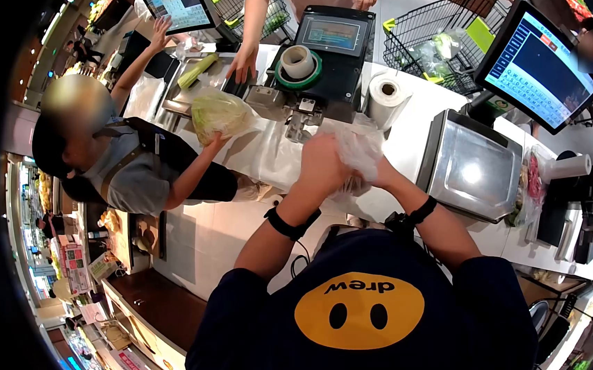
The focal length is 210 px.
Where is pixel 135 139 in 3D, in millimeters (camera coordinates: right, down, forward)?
(-533, -136, 539)

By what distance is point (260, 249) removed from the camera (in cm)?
36.9

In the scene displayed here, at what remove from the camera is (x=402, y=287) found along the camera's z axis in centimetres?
26.4

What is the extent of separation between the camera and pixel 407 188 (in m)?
0.375

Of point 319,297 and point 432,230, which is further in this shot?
point 432,230

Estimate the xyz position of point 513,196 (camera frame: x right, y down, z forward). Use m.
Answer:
(0.717, 0.053, 0.433)

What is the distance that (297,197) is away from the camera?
343mm

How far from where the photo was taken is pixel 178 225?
183.0 cm

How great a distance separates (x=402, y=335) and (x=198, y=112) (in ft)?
2.412

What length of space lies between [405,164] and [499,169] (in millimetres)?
366

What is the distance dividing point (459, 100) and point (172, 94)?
1.251 m

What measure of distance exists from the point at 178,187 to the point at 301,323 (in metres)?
0.650

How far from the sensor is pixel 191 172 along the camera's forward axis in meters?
0.712

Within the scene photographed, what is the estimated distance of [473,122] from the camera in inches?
21.69

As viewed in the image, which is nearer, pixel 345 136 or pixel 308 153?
pixel 345 136

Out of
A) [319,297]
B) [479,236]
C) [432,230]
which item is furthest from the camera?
[479,236]

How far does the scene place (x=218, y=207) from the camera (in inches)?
70.70

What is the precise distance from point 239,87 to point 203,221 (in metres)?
1.350

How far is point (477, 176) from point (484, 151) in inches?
3.86

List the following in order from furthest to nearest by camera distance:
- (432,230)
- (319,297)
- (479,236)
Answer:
1. (479,236)
2. (432,230)
3. (319,297)

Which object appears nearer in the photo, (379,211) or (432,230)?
(432,230)

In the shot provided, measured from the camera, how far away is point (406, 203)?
1.235 ft

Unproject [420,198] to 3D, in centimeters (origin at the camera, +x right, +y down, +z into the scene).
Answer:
(23.9, 2.9, 36.4)
